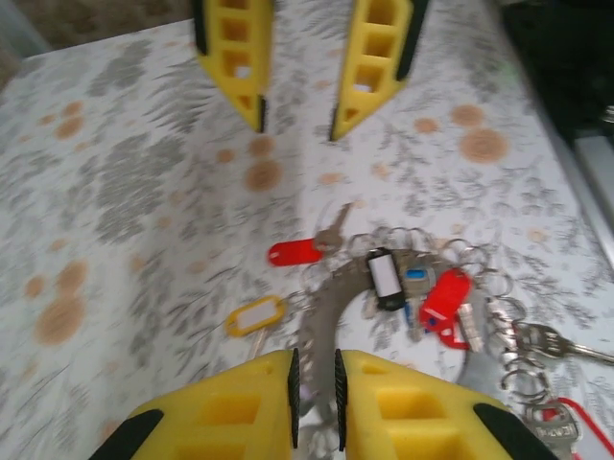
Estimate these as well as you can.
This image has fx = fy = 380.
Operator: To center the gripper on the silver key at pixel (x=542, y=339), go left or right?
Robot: The silver key at pixel (x=542, y=339) is positioned to the gripper's right.
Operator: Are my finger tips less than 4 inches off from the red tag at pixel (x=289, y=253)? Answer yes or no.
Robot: no
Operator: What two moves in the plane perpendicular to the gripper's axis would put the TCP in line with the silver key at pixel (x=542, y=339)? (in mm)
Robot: Aligning the claw with the silver key at pixel (x=542, y=339) in gripper coordinates takes 145 millimetres right and 92 millimetres down.
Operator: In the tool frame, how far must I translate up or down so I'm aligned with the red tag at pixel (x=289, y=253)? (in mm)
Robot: For the arm to point straight at the red tag at pixel (x=289, y=253), its up/down shift in the tool frame is 80 millimetres down.
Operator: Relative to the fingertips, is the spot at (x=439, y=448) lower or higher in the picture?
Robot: In the picture, the spot at (x=439, y=448) appears lower than the fingertips.
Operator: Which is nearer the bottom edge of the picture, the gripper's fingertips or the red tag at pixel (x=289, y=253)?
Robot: The gripper's fingertips are nearer the bottom of the picture than the red tag at pixel (x=289, y=253).
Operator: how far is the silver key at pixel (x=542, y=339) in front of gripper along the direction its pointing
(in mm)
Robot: Ignoring sideways offset, the silver key at pixel (x=542, y=339) is ahead of the fingertips along the gripper's pointing direction by 112 millimetres.
